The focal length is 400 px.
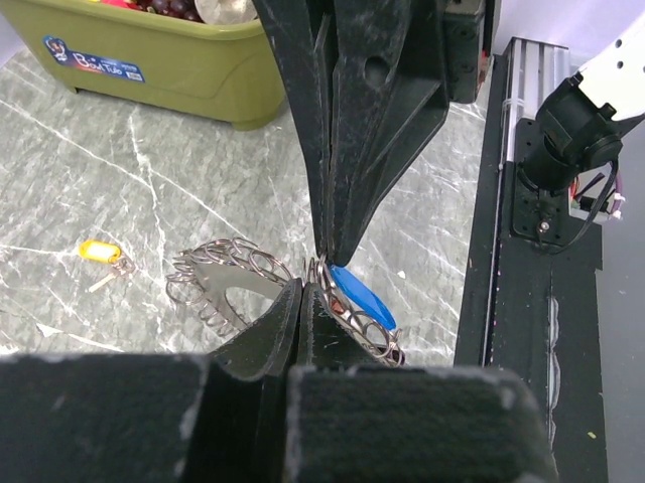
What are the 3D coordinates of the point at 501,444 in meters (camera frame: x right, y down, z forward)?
(0.014, 0.015, 0.029)

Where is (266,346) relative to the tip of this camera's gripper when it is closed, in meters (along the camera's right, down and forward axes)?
(-0.006, 0.005, -0.064)

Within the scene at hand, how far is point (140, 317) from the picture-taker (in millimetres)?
419

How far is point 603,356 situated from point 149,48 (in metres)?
0.595

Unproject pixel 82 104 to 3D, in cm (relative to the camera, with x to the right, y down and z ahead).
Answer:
(-33.7, -19.7, 55.0)

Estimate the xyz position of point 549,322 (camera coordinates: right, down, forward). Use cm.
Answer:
(25.4, 8.7, 43.5)

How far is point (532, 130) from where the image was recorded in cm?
56.0

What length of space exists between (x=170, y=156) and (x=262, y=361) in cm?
49.8

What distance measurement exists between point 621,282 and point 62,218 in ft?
2.194

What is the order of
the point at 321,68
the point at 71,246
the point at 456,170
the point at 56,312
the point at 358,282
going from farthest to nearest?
the point at 456,170 → the point at 71,246 → the point at 56,312 → the point at 358,282 → the point at 321,68

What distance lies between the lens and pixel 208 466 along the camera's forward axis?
0.128 feet

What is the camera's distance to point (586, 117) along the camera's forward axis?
395 mm

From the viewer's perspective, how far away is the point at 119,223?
0.469m

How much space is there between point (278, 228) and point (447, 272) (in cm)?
20.6

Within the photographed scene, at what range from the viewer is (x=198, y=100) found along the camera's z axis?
1.620 ft

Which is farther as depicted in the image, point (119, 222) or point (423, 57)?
point (119, 222)

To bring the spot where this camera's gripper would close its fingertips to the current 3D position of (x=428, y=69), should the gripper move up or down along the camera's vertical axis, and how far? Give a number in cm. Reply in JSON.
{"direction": "up", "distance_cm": 7.8}

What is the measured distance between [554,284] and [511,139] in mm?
220

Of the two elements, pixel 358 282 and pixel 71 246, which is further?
pixel 71 246

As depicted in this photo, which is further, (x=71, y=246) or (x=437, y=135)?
(x=437, y=135)

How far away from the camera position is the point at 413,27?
0.120 m

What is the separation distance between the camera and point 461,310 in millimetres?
442

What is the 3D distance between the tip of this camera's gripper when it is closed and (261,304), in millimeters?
294

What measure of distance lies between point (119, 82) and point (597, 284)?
63.6 centimetres

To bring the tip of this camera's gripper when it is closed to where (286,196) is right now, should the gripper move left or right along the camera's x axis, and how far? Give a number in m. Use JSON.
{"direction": "left", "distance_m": 0.037}

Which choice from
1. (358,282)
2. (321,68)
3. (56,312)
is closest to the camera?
(321,68)

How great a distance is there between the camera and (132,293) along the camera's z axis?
0.431m
